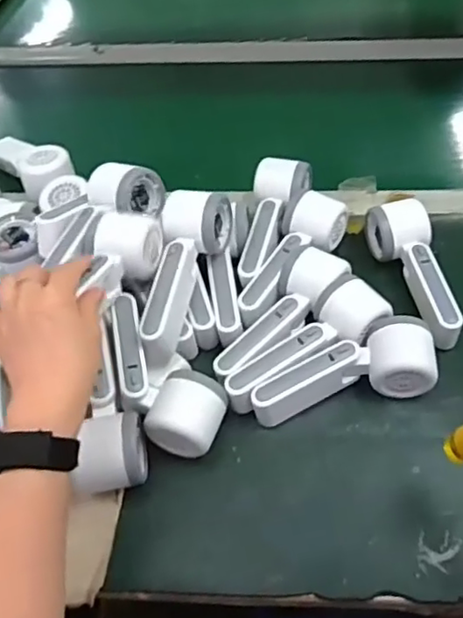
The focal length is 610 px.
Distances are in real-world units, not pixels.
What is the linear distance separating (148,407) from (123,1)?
0.93 m

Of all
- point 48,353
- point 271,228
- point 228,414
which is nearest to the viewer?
point 48,353

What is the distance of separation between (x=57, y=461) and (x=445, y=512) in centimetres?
29.4

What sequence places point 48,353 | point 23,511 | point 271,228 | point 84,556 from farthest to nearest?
point 271,228
point 84,556
point 48,353
point 23,511

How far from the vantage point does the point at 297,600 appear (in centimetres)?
45.5

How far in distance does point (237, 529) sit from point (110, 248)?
0.855ft

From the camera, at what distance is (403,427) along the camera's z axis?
52.6 centimetres

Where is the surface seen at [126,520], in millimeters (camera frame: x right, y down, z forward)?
(-83, 172, 513)

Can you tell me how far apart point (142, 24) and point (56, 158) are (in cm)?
49.4

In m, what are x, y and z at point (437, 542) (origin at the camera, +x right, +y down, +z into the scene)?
(0.158, 0.179, 0.460)

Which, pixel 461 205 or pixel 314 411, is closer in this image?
pixel 314 411

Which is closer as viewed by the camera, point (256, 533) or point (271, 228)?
point (256, 533)

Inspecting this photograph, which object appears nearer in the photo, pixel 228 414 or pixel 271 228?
pixel 228 414

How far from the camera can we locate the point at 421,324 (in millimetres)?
542

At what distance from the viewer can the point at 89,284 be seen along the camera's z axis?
0.52 m

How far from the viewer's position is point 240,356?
548 millimetres

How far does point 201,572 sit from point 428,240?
37.4 cm

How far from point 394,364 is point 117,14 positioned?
3.021 feet

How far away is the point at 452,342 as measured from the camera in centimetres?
55.7

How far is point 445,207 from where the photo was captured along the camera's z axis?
0.68 meters

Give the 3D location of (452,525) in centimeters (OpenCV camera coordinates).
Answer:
(17.3, 16.9, 46.6)

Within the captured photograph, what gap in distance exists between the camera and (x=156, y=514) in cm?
51.4

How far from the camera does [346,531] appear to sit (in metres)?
0.47
